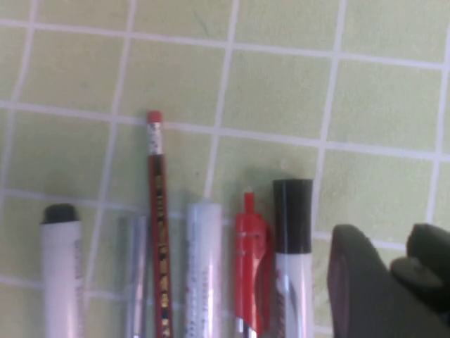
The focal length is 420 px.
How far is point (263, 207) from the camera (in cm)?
18.9
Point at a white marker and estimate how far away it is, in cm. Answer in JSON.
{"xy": [292, 193], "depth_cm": 17.5}
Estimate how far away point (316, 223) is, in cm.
18.8
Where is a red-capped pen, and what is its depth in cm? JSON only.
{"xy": [254, 232], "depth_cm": 18.0}
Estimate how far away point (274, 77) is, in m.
0.194
